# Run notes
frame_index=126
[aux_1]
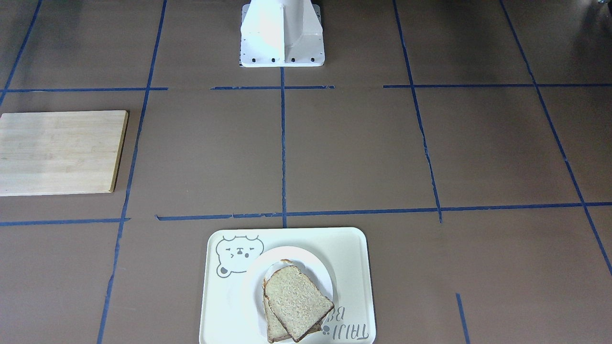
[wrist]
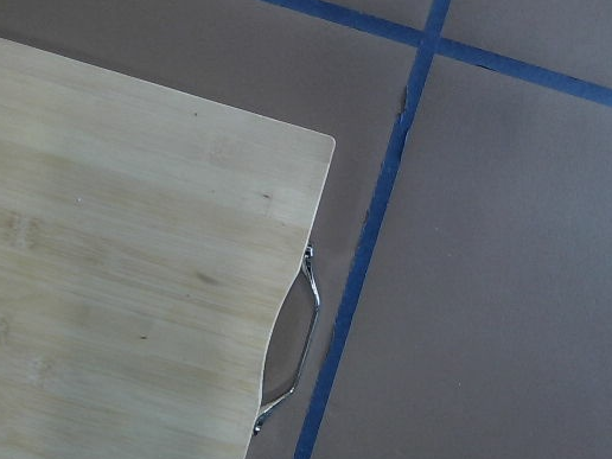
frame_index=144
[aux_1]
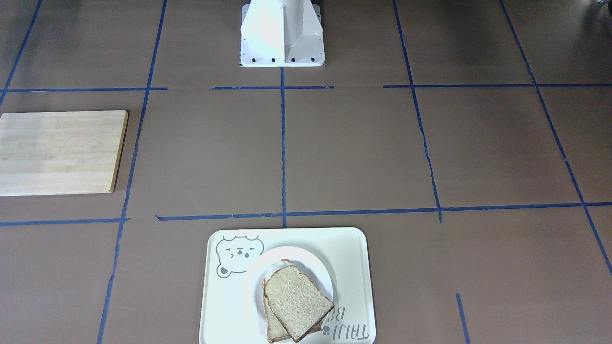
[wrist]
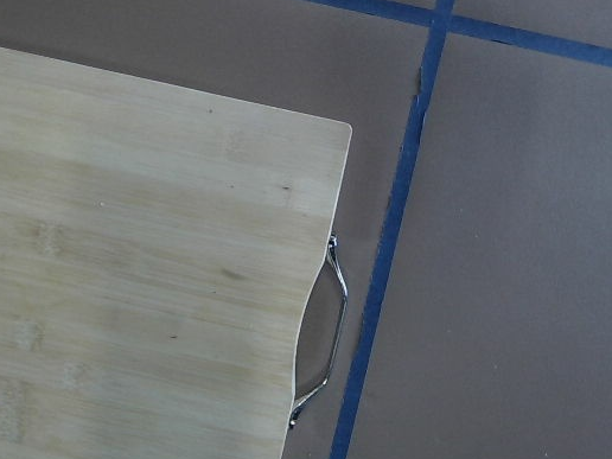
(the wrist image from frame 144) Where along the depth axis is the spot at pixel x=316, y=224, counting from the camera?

31.5cm.

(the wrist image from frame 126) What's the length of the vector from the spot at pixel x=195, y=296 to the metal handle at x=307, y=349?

7.5cm.

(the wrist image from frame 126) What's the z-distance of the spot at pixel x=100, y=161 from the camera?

31.3cm.

